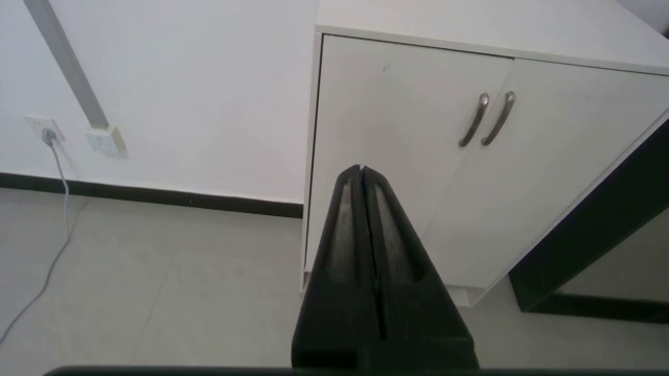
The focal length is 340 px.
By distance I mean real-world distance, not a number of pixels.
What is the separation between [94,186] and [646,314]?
1488mm

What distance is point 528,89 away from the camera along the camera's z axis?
0.388 m

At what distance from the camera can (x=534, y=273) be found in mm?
807

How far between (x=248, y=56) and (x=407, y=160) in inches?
14.19

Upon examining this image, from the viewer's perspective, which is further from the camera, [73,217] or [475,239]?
[73,217]

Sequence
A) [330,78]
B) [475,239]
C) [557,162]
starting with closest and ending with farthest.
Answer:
[330,78]
[557,162]
[475,239]

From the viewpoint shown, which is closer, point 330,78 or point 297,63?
point 330,78

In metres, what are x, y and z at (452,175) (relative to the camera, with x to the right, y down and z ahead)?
(0.171, -0.021, 0.494)

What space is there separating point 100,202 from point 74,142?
0.197 m

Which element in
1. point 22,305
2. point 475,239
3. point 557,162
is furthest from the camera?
point 22,305

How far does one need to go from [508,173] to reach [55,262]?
997 mm

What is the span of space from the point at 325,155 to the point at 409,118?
0.394 feet

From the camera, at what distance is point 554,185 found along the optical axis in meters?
0.503

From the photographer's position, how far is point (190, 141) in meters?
0.783

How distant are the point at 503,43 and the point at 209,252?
0.778 m

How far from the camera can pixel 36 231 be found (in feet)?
2.852

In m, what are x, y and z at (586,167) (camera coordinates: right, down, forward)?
(0.354, -0.032, 0.476)

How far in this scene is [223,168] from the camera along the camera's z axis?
84.4 centimetres

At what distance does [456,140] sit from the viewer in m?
0.442

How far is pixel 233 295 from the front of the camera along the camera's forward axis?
81.3cm

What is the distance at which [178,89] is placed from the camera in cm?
68.4

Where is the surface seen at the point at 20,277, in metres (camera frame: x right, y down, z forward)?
(-0.727, 0.203, 0.798)

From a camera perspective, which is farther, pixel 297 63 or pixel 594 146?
pixel 297 63
